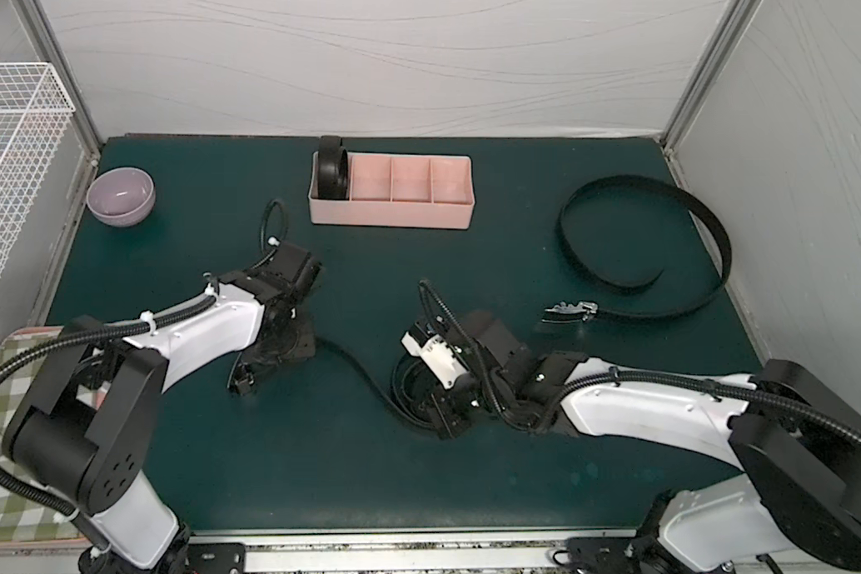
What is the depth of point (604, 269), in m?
1.019
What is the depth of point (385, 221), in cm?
109.1
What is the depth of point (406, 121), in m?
1.234
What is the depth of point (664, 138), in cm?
126.4
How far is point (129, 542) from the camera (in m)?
0.582
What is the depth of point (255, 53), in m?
1.109
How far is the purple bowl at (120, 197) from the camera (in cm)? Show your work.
Edges: (87, 197), (154, 197)
Actual size ≈ 12.3 cm
Size in pixels = 154 - 87 = 67 px
Focal length ≈ 610 px
Depth = focal length · actual size / size in pixels = 610 · 12.3 / 67 = 112.0 cm
